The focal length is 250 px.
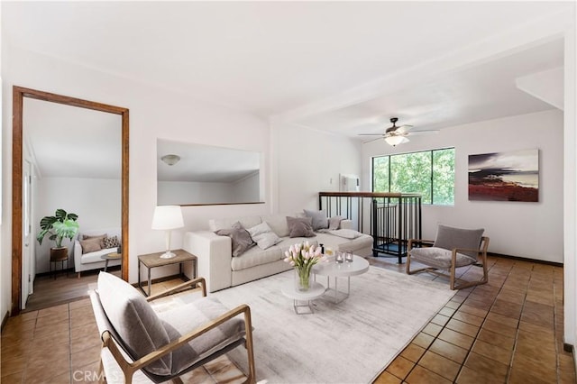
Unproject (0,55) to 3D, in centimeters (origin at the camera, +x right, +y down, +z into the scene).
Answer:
(-259, -123, 226)

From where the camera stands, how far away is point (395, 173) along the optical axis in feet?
21.5

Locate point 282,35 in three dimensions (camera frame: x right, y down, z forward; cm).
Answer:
(-6, -150, 241)

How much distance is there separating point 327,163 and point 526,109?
3.73 metres

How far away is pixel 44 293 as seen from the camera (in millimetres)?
3127

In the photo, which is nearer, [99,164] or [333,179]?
[99,164]

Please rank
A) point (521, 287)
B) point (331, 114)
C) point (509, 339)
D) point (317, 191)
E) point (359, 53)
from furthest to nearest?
1. point (317, 191)
2. point (331, 114)
3. point (521, 287)
4. point (359, 53)
5. point (509, 339)

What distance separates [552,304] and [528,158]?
9.48ft

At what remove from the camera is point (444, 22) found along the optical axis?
7.30 ft

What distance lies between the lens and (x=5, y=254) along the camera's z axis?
2486 millimetres

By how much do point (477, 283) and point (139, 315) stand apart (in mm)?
3978

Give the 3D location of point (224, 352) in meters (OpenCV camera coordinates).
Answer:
(-0.40, 1.02, 1.60)

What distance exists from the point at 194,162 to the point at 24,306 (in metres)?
2.77

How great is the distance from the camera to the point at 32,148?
3.05 meters

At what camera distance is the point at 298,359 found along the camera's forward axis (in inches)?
75.3

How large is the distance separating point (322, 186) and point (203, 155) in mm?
2927

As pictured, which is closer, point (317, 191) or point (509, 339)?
point (509, 339)

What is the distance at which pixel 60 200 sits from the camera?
3.62m

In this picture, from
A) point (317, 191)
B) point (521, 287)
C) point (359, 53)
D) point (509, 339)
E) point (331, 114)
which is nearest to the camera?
point (509, 339)

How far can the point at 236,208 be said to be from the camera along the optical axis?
4516 mm

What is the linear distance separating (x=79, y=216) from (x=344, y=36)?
4.38 metres

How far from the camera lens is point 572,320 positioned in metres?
2.01

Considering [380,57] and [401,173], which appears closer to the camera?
[380,57]
